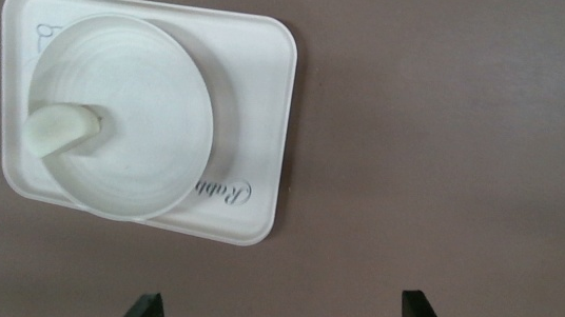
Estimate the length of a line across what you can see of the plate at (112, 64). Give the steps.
True size ~ 20.5 cm
Edge pixels: (95, 15), (149, 217)
Size in the image = sqrt((149 - 95)**2 + (217 - 15)**2) = 209 px
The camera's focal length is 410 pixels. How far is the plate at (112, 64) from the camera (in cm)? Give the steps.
Distance from the camera = focal length * true size / size in the image = 410 * 20.5 / 209 = 40.2 cm
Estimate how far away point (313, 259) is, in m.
0.412
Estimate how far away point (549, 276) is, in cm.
37.3
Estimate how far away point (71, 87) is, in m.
0.411
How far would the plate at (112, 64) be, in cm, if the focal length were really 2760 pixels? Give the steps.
Distance from the camera = focal length * true size / size in the image = 2760 * 20.5 / 209 = 270.7 cm
